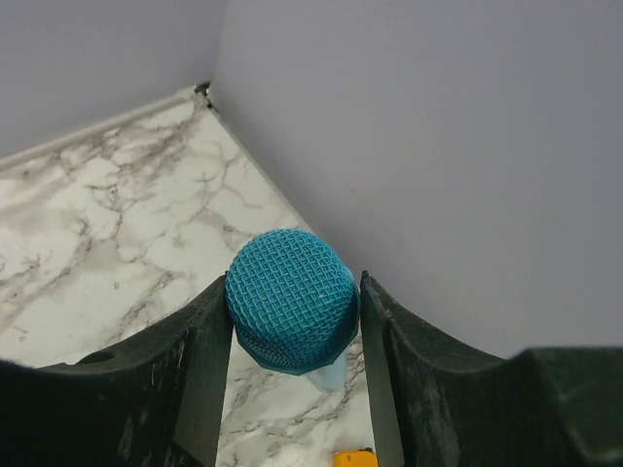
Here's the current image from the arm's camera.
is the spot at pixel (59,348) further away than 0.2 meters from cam yes
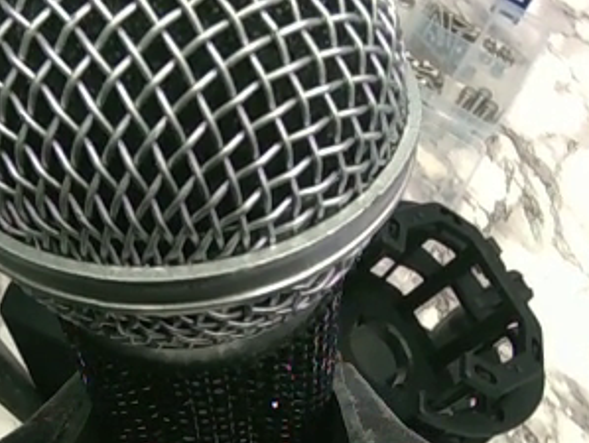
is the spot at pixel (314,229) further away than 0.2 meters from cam no
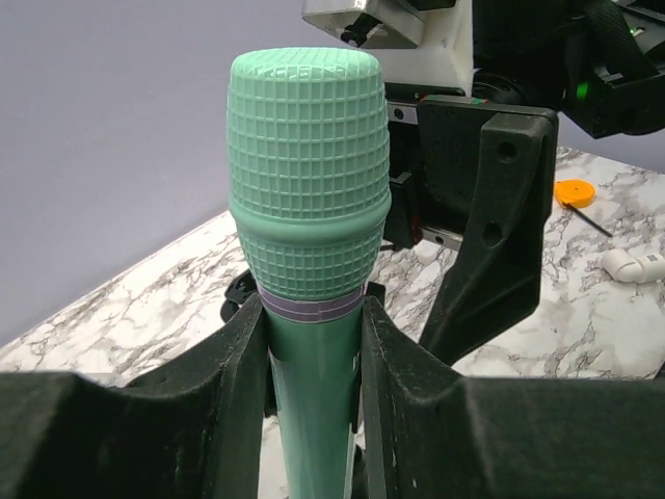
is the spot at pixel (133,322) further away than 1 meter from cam no
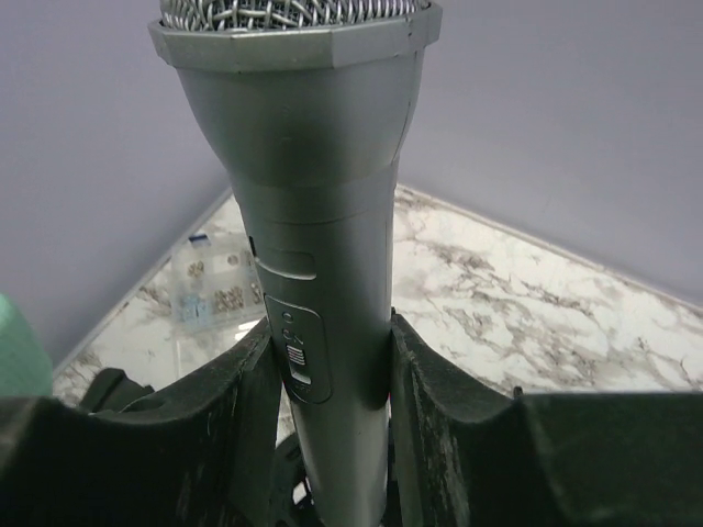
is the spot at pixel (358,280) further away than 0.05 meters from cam yes
